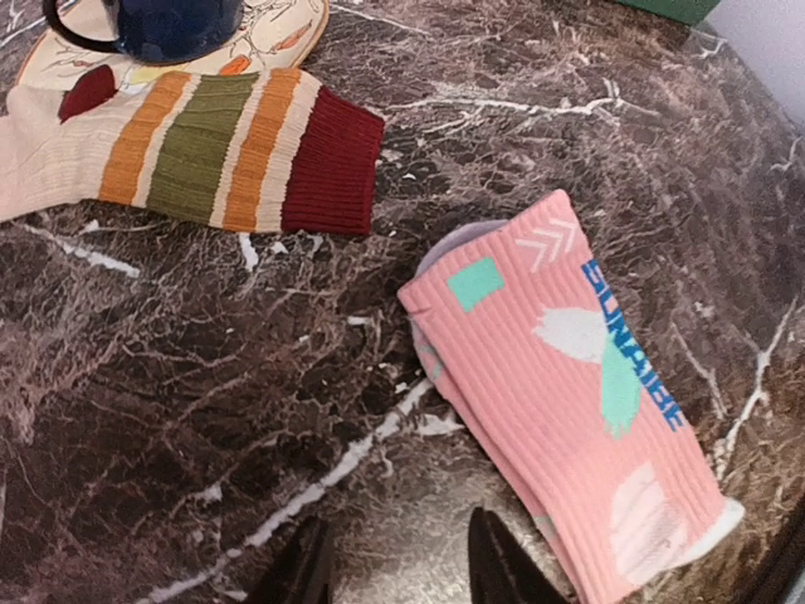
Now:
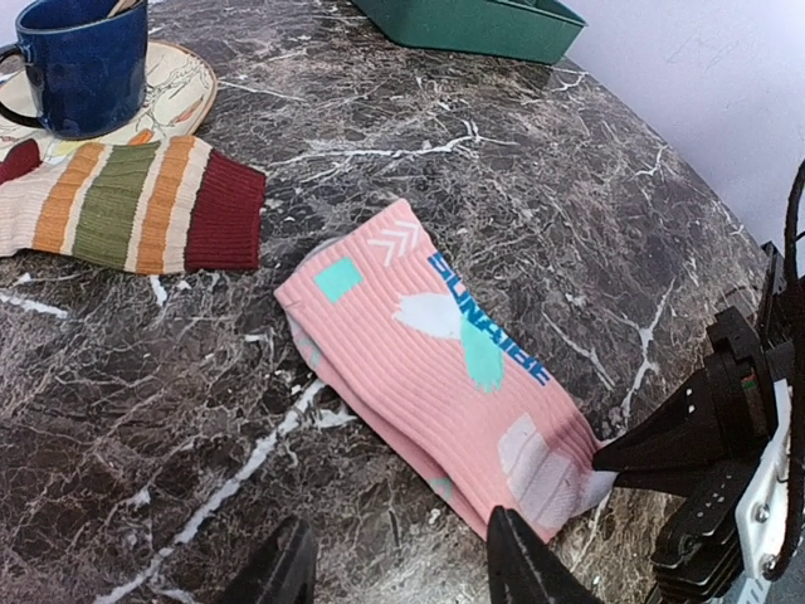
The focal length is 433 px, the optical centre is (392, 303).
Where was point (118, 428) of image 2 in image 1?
[192, 413]
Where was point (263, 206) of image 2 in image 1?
[379, 158]
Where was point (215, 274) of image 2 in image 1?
[318, 238]
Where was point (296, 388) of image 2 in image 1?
[401, 386]
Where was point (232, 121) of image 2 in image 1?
[344, 51]
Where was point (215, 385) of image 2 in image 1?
[308, 374]
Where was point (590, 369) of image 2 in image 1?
[706, 393]
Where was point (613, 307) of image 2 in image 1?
[738, 323]
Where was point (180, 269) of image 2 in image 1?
[276, 229]
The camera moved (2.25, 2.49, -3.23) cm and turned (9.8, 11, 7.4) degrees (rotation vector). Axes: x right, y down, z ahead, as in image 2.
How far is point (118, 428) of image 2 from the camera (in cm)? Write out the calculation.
In image 1: (192, 413)
Lens distortion: too large to triangulate
Depth ≈ 16.3 cm
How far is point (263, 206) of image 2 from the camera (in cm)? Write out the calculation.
In image 1: (379, 158)
Lens distortion: small
Without the rotation = (379, 158) rotated by (-9.8, -11, -7.4) degrees = (283, 242)
Parallax in y = 242 − 206 = 36 px
Pixels from centre = 242 − 303 = -61 px
Depth = (focal length × move down − pixels from centre × move ahead) ÷ parallax = (433 × 2.49 − (-61) × (-3.23)) ÷ 36 = (1078.17 − 197.03) ÷ 36 = 881.14 ÷ 36 = 24.5 cm
